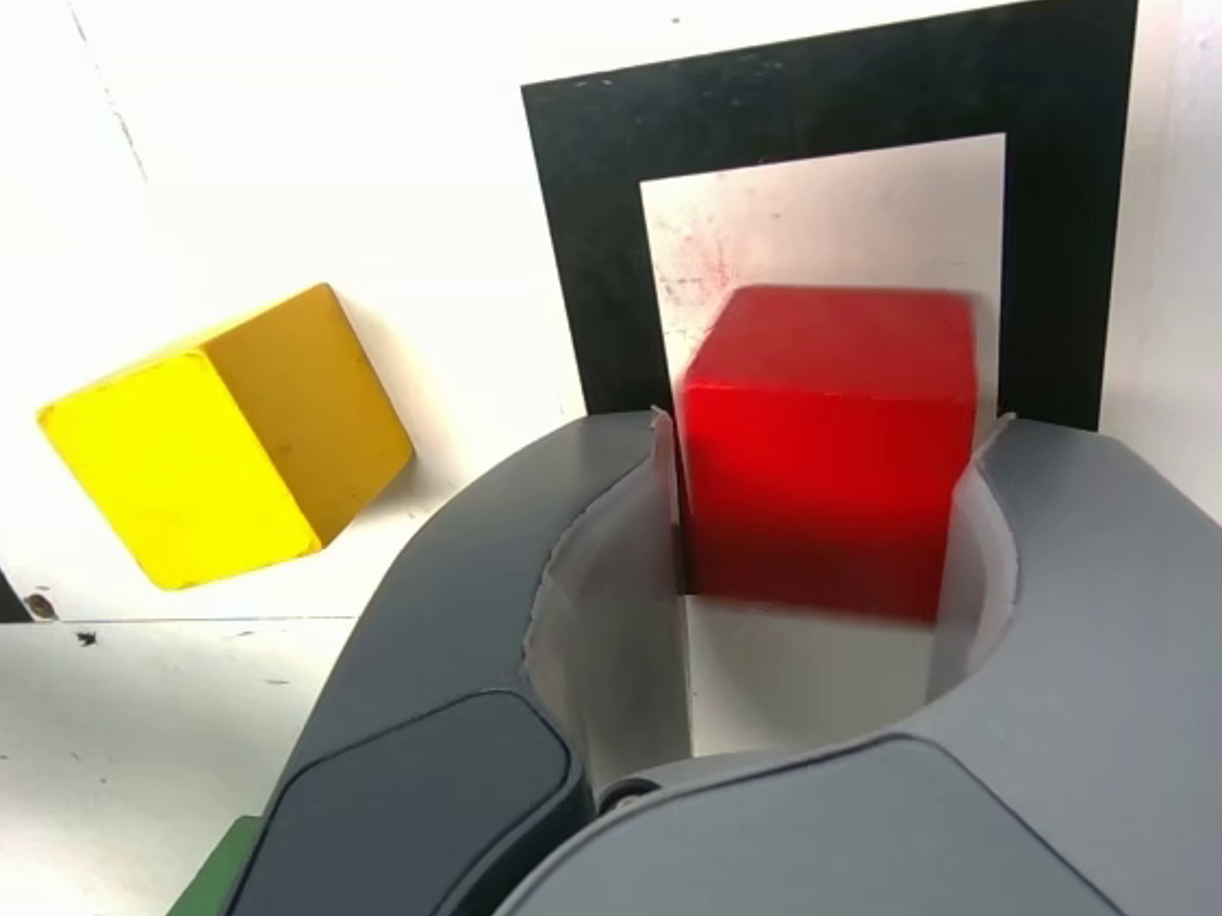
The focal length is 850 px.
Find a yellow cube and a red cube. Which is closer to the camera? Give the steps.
Yellow cube: at (226, 452), depth ≈ 14.3 cm
Red cube: at (830, 398), depth ≈ 11.2 cm
Comparison: 11.2 < 14.3
Answer: red cube
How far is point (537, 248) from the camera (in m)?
0.158
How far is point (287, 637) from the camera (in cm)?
21.8
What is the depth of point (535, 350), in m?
0.168
